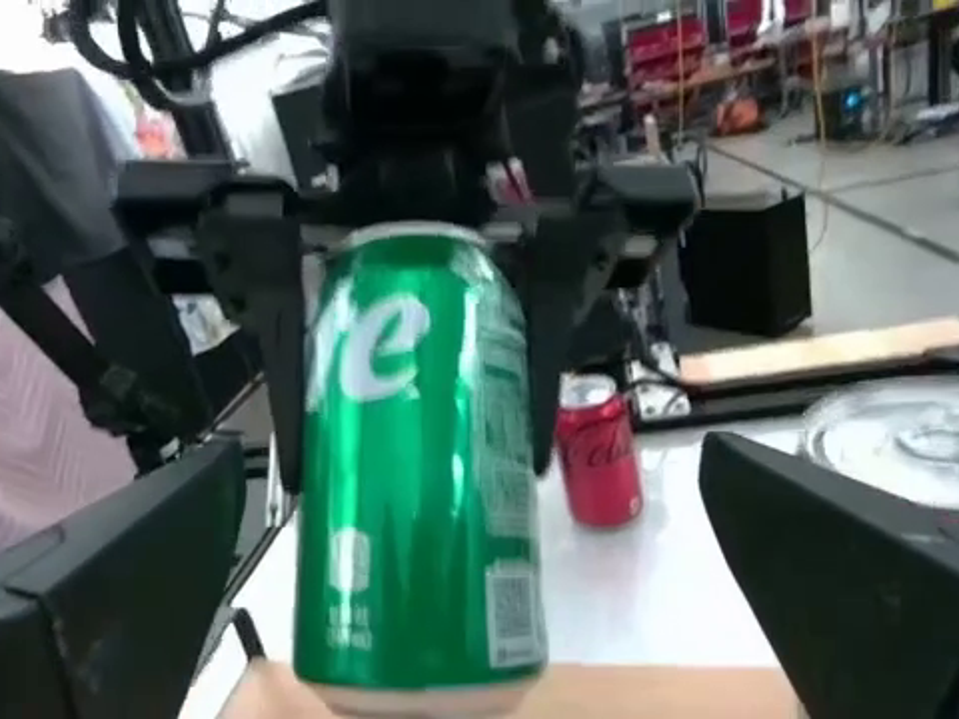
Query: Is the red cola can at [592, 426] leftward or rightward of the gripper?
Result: Should be right.
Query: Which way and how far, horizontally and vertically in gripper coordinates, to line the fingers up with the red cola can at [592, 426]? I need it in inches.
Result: Move 5.1 inches to the right and 7.1 inches down.
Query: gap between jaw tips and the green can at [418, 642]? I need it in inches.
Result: Close to 2.3 inches.
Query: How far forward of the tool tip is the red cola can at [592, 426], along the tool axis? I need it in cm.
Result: I'd say 37.6 centimetres.
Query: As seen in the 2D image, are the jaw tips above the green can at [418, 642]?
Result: Yes.
